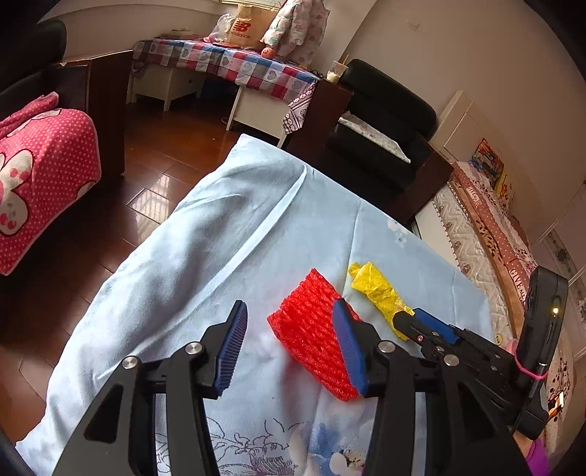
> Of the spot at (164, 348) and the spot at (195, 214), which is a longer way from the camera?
the spot at (195, 214)
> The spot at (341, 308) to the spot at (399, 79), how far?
195.1 cm
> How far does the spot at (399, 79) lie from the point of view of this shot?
124.6 cm
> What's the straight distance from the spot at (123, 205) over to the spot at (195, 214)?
77.5 cm
